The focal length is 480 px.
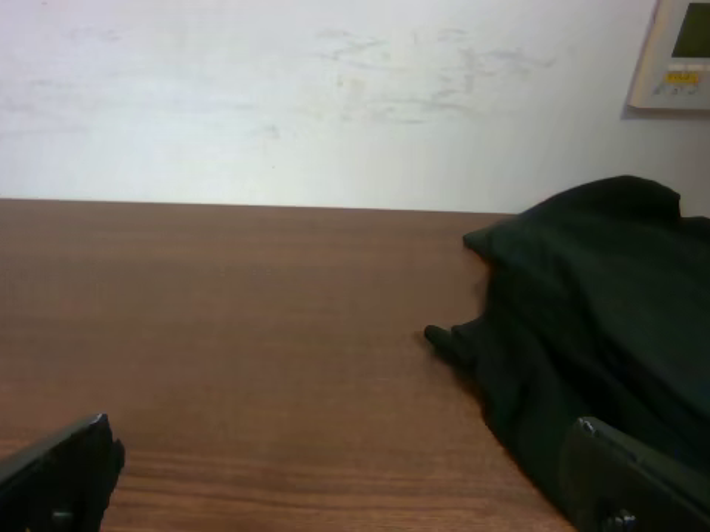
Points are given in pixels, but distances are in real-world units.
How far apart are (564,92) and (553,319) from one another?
31.1 cm

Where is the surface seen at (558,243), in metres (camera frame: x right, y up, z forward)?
(0.214, 0.024, 0.513)

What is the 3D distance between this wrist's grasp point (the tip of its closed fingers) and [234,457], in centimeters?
22.1

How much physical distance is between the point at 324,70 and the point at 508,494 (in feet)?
1.52

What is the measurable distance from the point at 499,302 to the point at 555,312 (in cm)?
4.8

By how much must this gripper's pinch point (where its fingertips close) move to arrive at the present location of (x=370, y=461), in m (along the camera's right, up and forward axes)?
(0.013, -0.084, 0.196)

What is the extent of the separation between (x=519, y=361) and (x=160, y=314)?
11.74 inches

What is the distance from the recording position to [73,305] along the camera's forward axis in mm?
416

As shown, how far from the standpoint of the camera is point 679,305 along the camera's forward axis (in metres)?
0.42

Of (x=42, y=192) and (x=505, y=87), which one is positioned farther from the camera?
(x=42, y=192)

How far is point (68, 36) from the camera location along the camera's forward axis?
0.52 m

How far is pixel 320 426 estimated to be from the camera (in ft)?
1.02

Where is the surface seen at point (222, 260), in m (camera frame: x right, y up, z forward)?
(-0.138, 0.005, 0.496)

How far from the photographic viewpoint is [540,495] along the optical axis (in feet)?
0.91

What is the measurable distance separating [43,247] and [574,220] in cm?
59.3

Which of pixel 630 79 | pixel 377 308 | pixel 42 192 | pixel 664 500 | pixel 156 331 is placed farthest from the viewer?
pixel 42 192

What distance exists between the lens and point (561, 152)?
1.985 feet

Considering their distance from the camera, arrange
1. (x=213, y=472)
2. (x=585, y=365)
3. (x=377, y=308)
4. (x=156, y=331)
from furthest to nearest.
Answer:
(x=377, y=308), (x=156, y=331), (x=585, y=365), (x=213, y=472)

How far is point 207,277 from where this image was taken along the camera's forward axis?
466 millimetres

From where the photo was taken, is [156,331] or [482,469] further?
[156,331]

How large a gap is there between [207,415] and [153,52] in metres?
0.43

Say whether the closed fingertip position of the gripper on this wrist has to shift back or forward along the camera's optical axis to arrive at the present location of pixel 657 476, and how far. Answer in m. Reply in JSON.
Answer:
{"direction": "back", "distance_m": 0.025}

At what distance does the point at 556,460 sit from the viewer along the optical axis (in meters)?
0.29

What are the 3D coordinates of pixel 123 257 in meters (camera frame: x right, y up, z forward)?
(-0.241, 0.008, 0.490)

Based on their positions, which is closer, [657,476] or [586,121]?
[657,476]

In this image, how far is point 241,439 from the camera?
0.30 meters

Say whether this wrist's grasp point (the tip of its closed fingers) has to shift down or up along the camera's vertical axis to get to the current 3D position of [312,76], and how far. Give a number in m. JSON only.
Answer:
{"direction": "up", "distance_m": 0.254}
